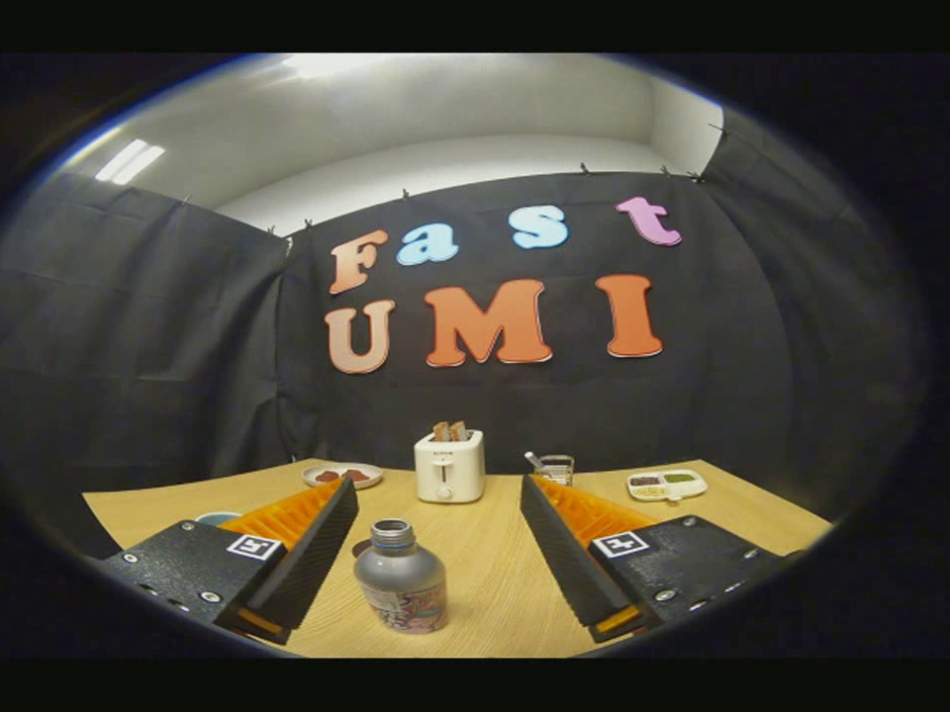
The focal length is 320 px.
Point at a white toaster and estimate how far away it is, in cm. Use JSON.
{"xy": [449, 465], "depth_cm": 61.0}
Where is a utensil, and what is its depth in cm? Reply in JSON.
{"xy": [544, 465], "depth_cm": 65.2}
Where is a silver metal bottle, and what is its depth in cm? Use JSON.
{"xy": [400, 578], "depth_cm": 18.9}
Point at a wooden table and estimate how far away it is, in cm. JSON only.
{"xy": [496, 574], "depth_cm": 33.5}
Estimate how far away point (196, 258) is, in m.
0.89
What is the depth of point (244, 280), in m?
1.10
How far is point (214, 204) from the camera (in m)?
1.90
